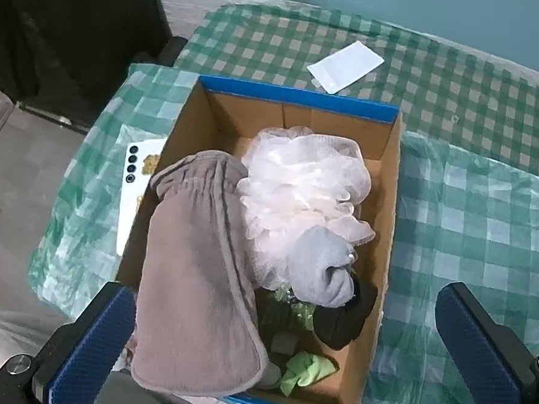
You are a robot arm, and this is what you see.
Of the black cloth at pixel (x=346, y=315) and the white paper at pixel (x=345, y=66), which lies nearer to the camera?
the black cloth
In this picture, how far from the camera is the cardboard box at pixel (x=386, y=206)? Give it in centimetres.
roughly 34.1 centimetres
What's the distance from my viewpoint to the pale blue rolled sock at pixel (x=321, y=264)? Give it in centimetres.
roughly 26.6 centimetres
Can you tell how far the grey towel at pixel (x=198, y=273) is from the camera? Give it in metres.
roughly 0.277 metres
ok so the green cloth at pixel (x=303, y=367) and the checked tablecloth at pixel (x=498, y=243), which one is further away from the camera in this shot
the checked tablecloth
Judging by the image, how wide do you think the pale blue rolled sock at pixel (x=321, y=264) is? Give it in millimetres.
roughly 47 millimetres
